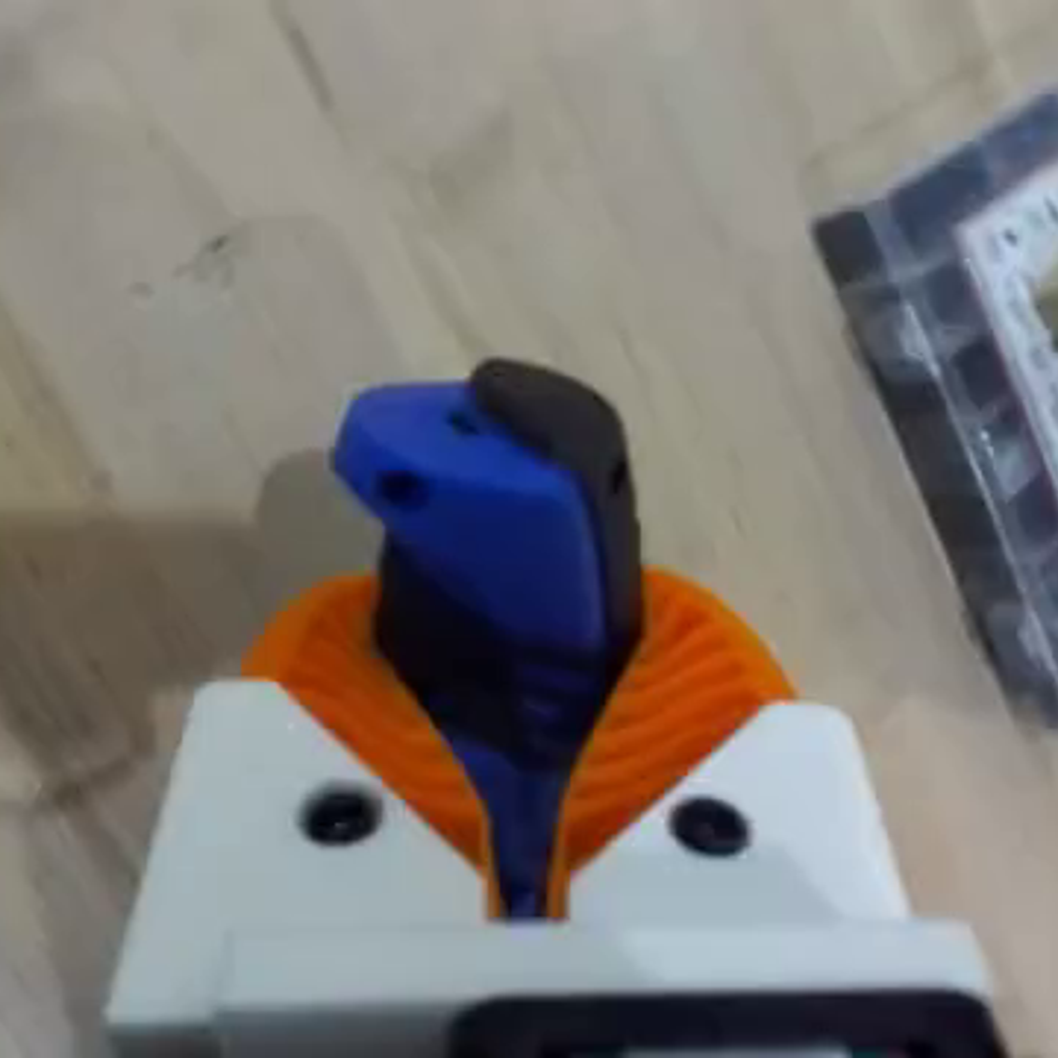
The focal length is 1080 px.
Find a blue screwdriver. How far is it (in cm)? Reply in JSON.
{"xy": [483, 545], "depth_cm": 17.0}
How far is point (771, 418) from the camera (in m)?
0.328
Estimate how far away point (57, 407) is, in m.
0.238
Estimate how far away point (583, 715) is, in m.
0.170
